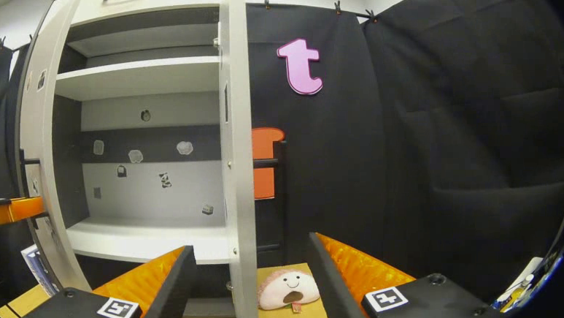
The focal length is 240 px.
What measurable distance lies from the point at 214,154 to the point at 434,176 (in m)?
0.892

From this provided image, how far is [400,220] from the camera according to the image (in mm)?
996

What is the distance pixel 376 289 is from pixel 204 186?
69.3 cm

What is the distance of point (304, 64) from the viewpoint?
96.9 cm

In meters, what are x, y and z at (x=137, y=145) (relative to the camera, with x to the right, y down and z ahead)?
(-0.455, -0.046, 0.638)

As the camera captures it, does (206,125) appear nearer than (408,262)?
Yes

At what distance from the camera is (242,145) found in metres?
0.180

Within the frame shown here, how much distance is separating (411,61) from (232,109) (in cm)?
107.7

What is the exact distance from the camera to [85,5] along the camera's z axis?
28.7 centimetres

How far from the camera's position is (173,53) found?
0.633m

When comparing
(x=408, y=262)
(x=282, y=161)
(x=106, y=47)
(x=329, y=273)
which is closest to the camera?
(x=329, y=273)

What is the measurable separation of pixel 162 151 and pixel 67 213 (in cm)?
39.7

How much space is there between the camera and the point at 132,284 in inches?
3.11

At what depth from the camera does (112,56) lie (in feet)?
1.862

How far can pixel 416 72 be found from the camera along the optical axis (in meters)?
0.876

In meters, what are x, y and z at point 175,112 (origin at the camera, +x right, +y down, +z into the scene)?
(-0.333, -0.167, 0.669)

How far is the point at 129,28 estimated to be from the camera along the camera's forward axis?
0.419 meters

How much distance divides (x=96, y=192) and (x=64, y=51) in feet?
1.781

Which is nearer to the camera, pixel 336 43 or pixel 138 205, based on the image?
pixel 138 205

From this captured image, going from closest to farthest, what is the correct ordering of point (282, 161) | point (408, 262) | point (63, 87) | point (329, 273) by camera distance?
point (329, 273)
point (282, 161)
point (63, 87)
point (408, 262)

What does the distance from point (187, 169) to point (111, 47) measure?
1.725 ft

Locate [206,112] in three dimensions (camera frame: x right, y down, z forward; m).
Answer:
(-0.235, -0.168, 0.698)

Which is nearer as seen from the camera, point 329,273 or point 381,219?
point 329,273
